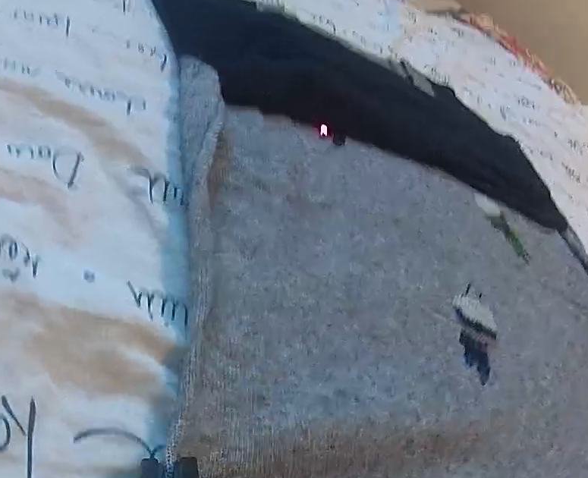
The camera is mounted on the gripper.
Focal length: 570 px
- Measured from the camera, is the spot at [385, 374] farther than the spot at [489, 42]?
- no
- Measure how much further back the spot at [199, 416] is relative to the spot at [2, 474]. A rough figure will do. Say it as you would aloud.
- forty-two millimetres
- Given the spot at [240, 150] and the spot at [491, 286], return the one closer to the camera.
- the spot at [240, 150]
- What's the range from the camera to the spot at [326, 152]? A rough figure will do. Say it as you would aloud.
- three hundred forty-five millimetres
